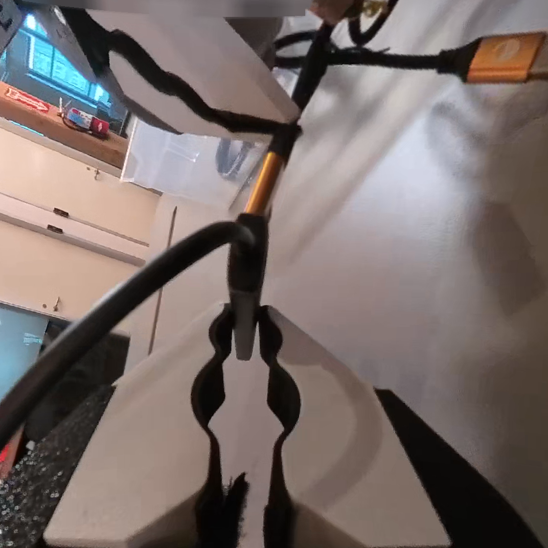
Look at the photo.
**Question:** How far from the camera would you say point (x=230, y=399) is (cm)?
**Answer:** 27.2

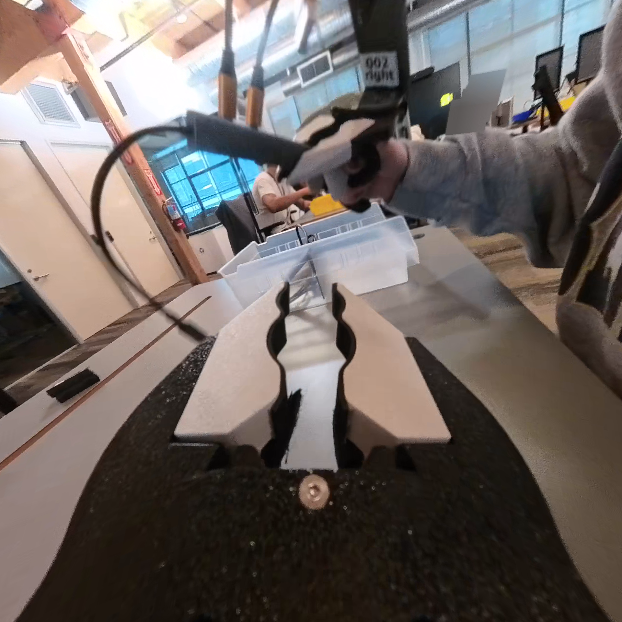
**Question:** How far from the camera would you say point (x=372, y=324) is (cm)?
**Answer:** 10.1

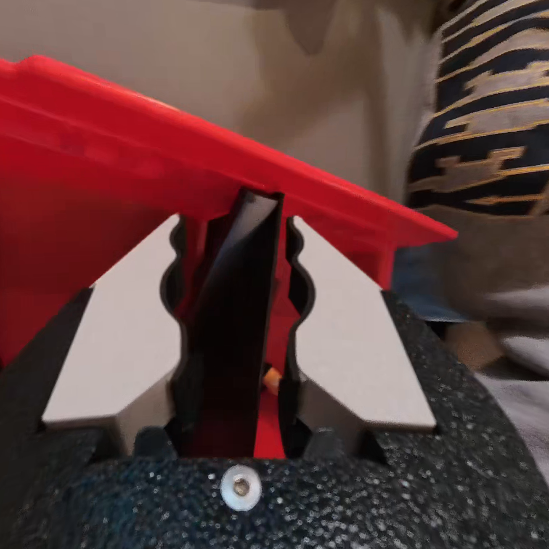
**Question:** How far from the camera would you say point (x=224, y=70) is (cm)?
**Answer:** 23.1

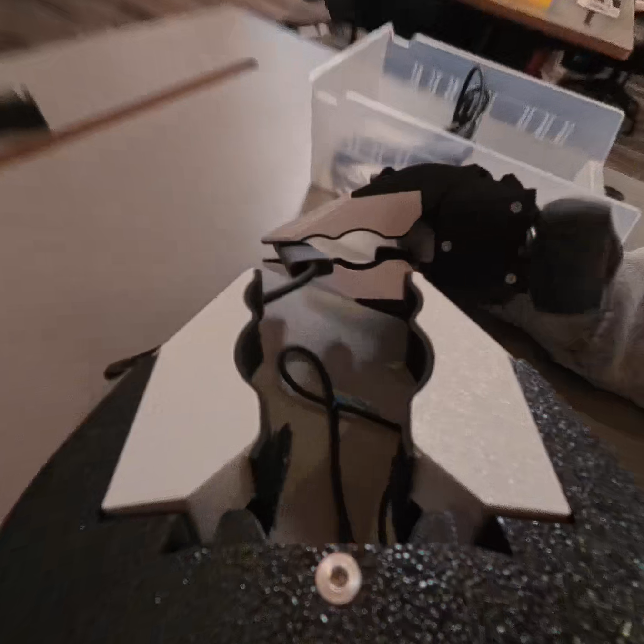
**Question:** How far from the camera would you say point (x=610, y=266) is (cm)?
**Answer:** 13.7

